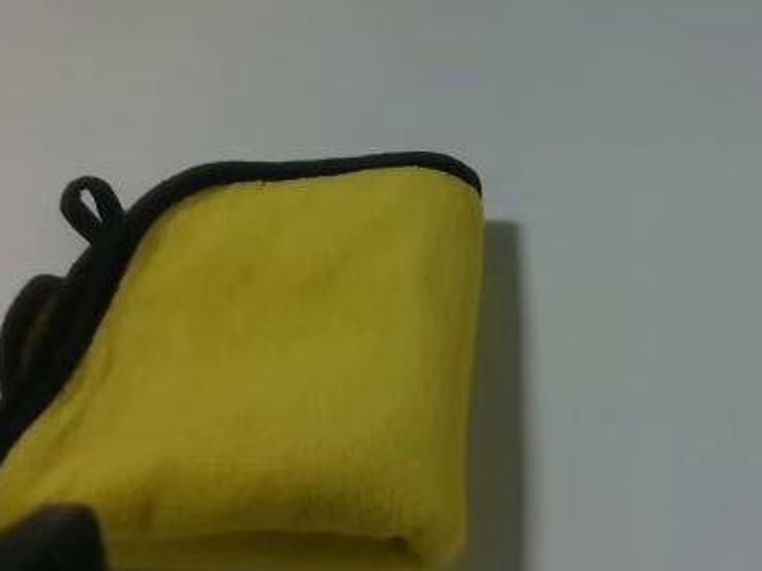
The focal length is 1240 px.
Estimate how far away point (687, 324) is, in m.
0.453
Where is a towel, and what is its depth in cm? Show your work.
Location: (265, 363)
Edges: (0, 359), (474, 366)
Apparent size = √((474 - 0)² + (366 - 359)²) = 474 px
True size ≈ 15.5 cm
Depth = focal length × true size / apparent size = 1240 × 15.5 / 474 = 40.5 cm
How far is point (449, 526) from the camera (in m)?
0.376
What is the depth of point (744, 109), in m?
0.523
